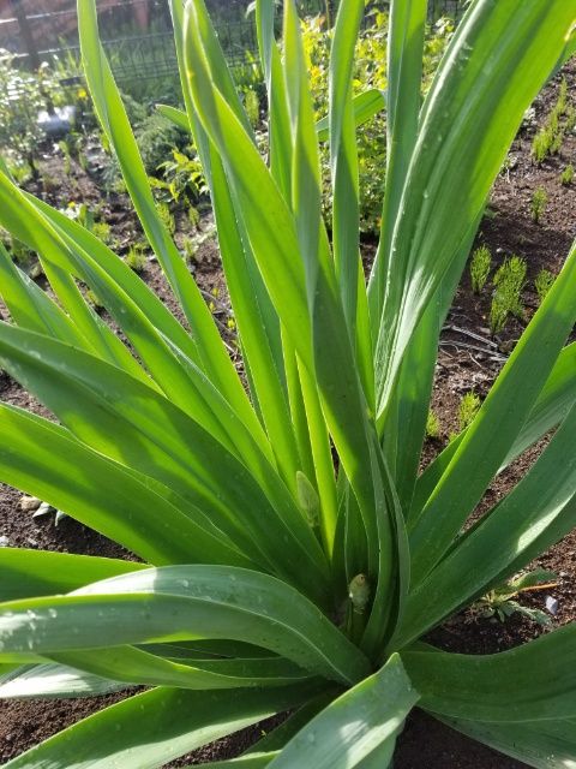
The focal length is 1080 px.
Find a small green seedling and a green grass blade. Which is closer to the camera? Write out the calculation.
Small green seedling: at (514, 590), depth ≈ 102.3 cm
Green grass blade: at (157, 340), depth ≈ 86.5 cm
Comparison: 86.5 < 102.3
Answer: green grass blade
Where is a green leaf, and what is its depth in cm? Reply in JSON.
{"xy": [180, 669], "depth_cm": 76.6}
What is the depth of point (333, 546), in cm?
92.5
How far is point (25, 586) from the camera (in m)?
0.77
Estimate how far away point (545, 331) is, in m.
0.85
